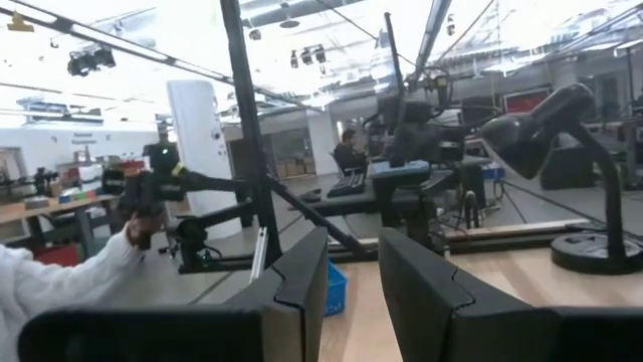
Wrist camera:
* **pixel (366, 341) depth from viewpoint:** 46.3 centimeters.
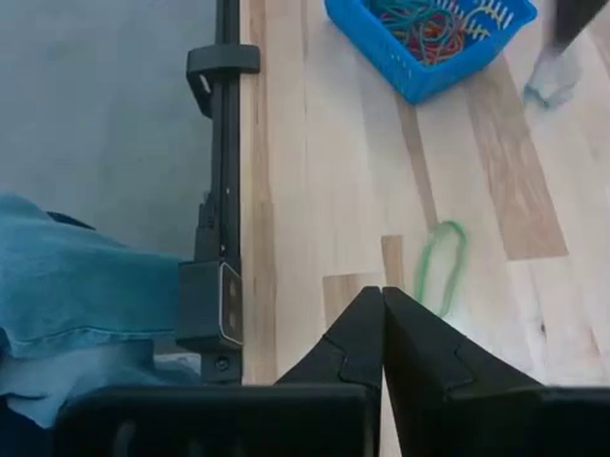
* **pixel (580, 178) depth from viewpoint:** 30.1 centimeters.
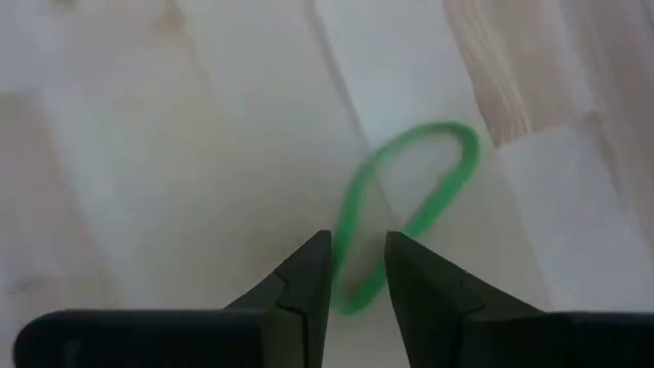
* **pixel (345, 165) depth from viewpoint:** 11.8 centimeters.
